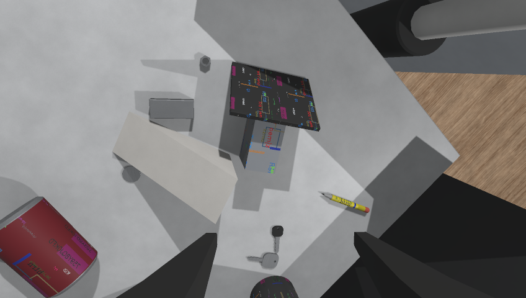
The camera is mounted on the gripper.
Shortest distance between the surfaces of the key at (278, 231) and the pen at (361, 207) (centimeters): 8.3
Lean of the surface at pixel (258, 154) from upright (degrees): 90
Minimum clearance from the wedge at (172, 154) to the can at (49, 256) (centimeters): 9.8
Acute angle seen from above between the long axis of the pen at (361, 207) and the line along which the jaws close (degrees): 25
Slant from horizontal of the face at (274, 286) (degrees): 89
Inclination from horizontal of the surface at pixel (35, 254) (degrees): 19
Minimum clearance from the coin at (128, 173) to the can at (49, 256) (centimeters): 8.7
